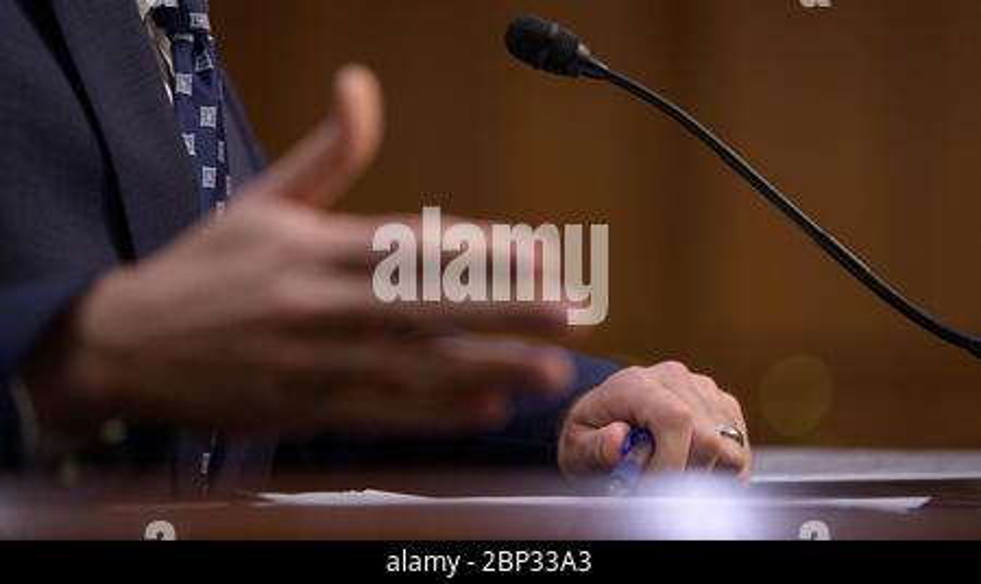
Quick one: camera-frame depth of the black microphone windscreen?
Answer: About 1.059 m.
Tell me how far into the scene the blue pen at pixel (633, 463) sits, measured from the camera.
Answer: About 1.001 m.
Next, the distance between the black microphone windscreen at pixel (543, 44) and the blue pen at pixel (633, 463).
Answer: About 0.228 m.
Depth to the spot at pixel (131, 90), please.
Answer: About 1.032 m.
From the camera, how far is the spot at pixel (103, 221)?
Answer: About 1.008 m.
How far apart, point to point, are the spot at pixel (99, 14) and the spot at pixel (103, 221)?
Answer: About 0.110 m.
